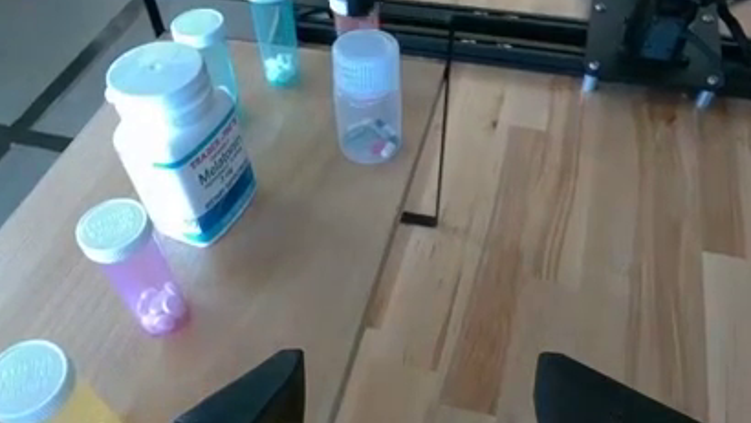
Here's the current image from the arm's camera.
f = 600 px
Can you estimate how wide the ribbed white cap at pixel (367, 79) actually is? ~0.030 m
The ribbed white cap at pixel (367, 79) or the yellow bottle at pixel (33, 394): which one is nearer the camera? the yellow bottle
